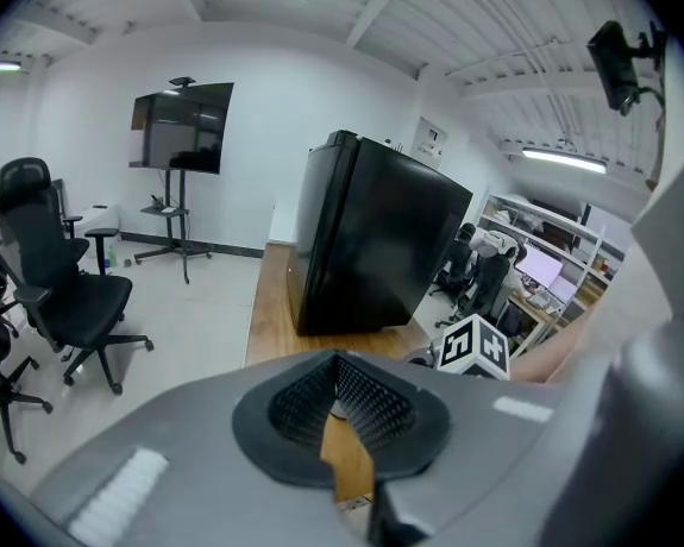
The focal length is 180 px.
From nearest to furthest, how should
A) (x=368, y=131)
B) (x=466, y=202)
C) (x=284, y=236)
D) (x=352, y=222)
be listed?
(x=352, y=222) < (x=466, y=202) < (x=284, y=236) < (x=368, y=131)

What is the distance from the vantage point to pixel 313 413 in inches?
3.11

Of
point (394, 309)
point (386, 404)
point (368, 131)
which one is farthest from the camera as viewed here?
point (368, 131)

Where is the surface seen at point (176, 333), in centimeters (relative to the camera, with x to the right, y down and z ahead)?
(-115.1, 44.3, 94.5)

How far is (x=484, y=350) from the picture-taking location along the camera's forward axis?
157 mm

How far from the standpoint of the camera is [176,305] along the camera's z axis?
112.2cm

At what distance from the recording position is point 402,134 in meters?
1.681

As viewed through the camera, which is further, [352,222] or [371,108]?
[371,108]

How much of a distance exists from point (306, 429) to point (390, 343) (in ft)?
1.727

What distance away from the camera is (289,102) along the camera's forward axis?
4.228ft

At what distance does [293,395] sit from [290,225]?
1204mm

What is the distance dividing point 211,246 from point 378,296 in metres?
2.181

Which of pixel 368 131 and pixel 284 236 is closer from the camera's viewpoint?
pixel 284 236

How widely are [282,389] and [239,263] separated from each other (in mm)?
2179

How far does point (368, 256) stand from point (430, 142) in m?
2.257

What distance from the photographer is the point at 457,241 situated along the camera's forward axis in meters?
2.158

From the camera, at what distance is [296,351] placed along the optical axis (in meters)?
0.427

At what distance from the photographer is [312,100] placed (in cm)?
132.6

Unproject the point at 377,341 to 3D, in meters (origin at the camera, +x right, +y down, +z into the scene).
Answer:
(0.112, 0.213, 0.540)

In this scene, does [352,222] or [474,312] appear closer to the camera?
[352,222]

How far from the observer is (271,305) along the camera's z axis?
0.536 m

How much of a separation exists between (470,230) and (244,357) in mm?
2889

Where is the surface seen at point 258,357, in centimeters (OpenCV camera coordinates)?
(-19.2, 19.9, 37.5)
